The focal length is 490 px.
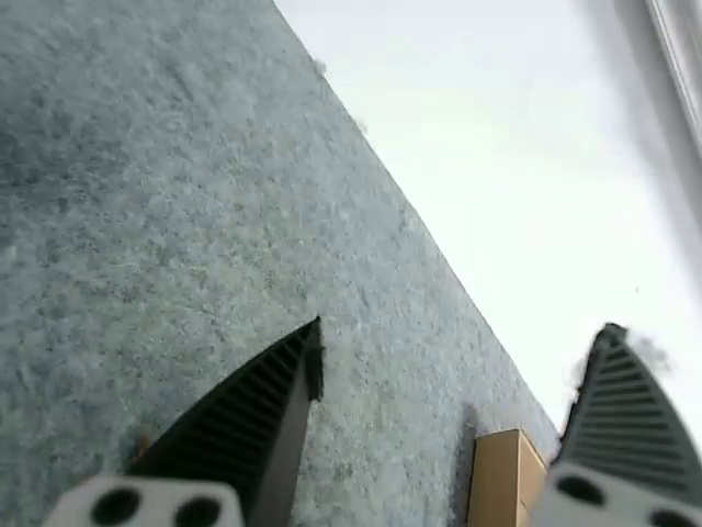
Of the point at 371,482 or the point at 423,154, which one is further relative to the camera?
the point at 423,154

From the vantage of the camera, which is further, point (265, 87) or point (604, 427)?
point (265, 87)

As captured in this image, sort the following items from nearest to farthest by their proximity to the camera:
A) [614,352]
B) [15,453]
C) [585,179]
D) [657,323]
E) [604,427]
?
1. [604,427]
2. [614,352]
3. [15,453]
4. [585,179]
5. [657,323]

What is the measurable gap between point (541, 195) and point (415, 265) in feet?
0.444

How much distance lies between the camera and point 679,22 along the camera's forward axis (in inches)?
13.39

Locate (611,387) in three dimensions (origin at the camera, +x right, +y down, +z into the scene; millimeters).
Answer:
(52, 25, 99)

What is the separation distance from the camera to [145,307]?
21.5 centimetres

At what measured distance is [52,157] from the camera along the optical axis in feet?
0.675

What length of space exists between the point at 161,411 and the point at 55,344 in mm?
49

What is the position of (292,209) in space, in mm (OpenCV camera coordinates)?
(-39, -37, 332)

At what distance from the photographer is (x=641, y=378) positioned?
101 millimetres

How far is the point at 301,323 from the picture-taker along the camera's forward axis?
0.973ft

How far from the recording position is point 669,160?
1.375 feet

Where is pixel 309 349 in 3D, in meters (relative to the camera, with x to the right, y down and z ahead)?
(-0.010, 0.021, 0.119)

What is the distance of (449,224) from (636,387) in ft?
1.364

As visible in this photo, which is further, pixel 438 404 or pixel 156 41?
pixel 438 404

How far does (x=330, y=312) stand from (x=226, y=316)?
0.089m

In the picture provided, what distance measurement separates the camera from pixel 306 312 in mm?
305

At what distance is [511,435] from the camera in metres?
0.420

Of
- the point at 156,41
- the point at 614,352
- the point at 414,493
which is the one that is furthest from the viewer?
the point at 414,493

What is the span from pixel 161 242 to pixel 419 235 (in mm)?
300

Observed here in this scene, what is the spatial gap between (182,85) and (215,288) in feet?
0.409

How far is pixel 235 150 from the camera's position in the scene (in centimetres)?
30.5
